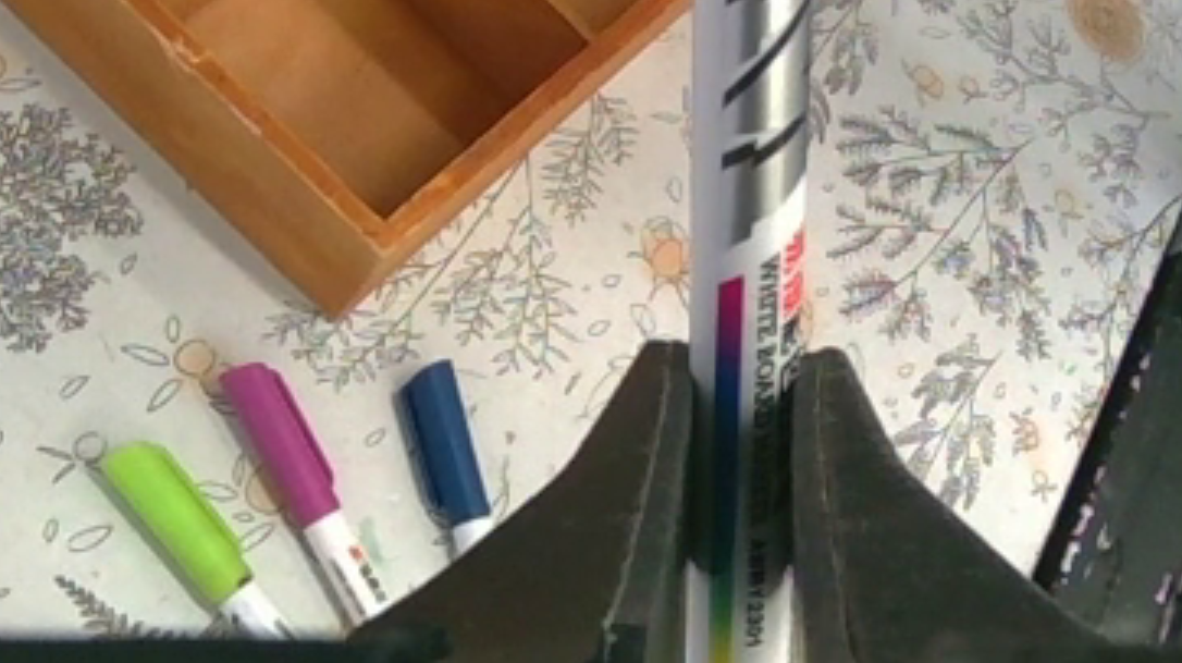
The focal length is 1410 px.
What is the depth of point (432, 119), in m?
0.398
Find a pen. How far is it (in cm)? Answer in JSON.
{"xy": [285, 449], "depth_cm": 33.4}
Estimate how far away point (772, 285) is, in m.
0.124
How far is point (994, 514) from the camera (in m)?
0.443
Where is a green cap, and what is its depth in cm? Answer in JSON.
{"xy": [168, 507], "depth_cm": 31.6}
